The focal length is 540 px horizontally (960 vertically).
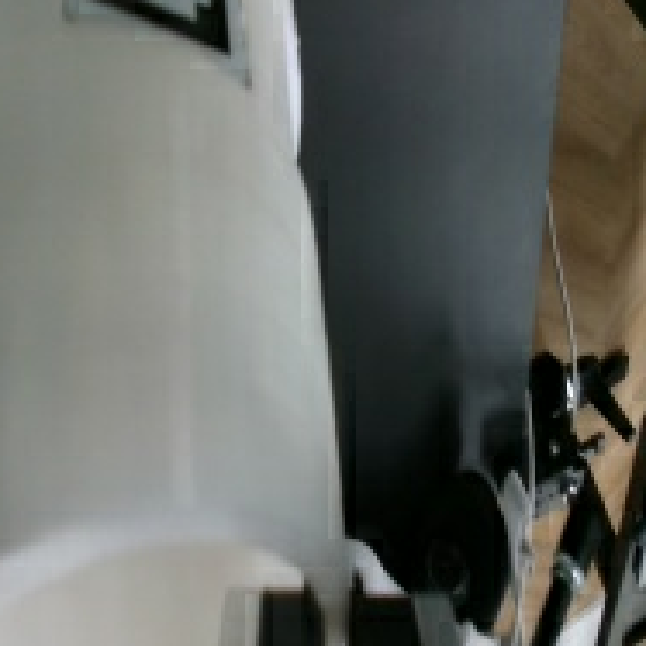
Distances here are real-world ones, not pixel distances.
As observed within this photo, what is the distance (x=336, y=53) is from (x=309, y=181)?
0.180ft

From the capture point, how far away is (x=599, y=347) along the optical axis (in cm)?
218.1

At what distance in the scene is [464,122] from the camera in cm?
38.8

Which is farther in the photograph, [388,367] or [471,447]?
[471,447]

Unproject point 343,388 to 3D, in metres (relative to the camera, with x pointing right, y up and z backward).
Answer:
(0.018, -0.032, -0.474)

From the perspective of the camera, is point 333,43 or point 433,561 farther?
point 433,561

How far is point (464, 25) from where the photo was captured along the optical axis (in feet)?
1.16

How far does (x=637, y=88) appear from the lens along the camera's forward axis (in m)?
1.65

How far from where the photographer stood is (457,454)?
57.4 centimetres

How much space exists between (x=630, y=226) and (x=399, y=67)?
1861 mm

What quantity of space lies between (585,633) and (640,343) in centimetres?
105.2

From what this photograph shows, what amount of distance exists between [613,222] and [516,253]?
164.1 centimetres

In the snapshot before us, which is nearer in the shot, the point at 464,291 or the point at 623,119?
the point at 464,291

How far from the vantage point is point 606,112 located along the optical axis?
5.408 ft

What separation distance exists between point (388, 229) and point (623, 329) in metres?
2.10

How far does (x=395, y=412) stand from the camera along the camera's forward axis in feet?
1.68

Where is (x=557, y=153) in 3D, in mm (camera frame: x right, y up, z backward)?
(696, 282, -1652)

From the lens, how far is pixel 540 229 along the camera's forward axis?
46.2 centimetres

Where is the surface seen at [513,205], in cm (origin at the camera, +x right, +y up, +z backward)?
(15.1, 5.2, -44.0)

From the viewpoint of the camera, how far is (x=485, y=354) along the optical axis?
513 mm

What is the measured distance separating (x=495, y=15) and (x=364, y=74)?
0.09 meters

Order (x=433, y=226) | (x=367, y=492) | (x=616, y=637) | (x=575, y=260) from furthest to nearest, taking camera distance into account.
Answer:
(x=575, y=260)
(x=616, y=637)
(x=367, y=492)
(x=433, y=226)

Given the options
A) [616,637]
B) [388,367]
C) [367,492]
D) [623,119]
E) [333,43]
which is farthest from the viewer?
[623,119]
